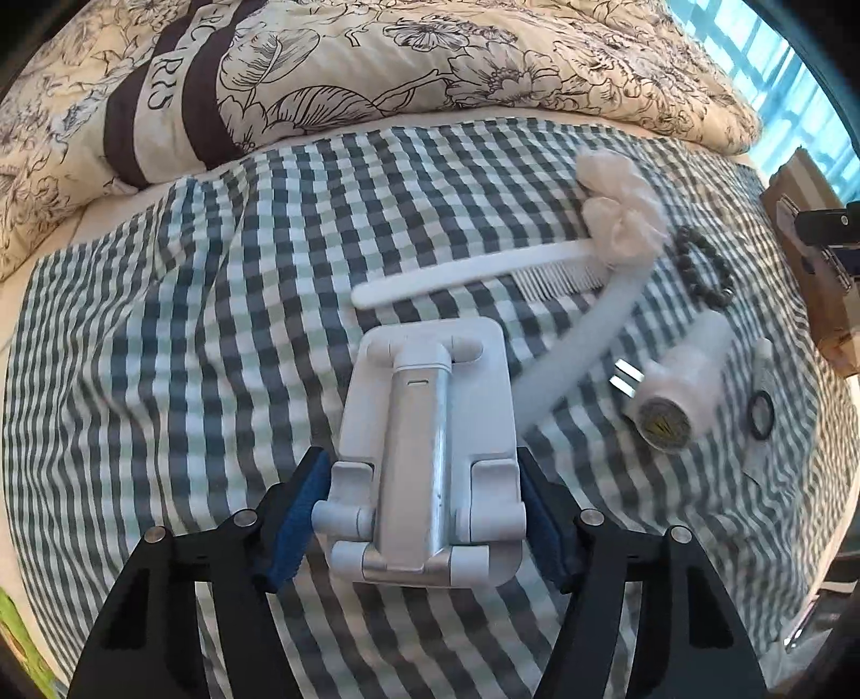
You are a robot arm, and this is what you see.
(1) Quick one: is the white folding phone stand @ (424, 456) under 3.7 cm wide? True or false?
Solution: False
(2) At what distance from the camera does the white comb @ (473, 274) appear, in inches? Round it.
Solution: 6 in
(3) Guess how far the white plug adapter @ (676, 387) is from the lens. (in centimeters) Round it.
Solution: 11 cm
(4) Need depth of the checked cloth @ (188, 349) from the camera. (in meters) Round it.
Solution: 0.14 m
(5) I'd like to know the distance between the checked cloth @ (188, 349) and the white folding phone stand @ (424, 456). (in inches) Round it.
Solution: 5 in
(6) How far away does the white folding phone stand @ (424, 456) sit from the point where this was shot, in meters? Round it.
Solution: 0.09 m
